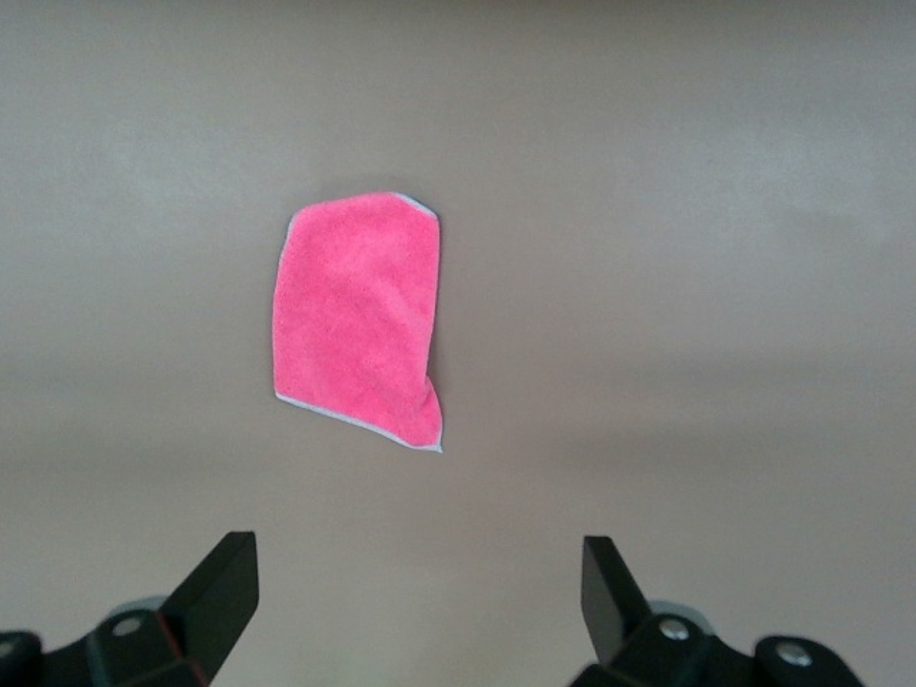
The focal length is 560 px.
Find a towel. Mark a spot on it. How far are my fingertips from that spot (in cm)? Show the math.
Where the fingertips would meet: pixel (425, 547), depth ≈ 16.4 cm
Towel: pixel (358, 278), depth ≈ 55.4 cm
Forward = object depth - fingertip depth = 55.4 - 16.4 = 39.0 cm
Right of the fingertips ≈ -9.2 cm
Down from the fingertips ≈ -12.7 cm
Total distance = sqrt(forward^2 + right^2 + down^2) = sqrt(39.0^2 + (-9.2)^2 + (-12.7)^2) = 42.0 cm
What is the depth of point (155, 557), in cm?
60.8
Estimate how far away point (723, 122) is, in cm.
54.0
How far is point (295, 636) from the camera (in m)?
0.63
